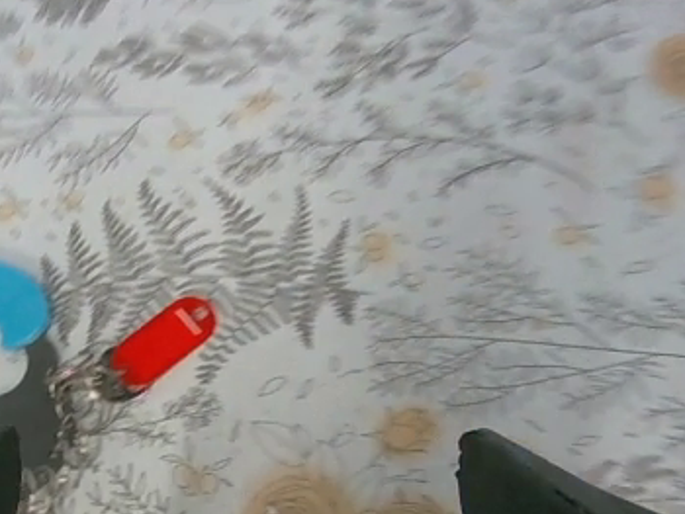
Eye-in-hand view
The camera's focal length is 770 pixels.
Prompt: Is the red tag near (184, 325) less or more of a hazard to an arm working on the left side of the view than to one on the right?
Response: More

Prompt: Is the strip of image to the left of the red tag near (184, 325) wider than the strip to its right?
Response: No

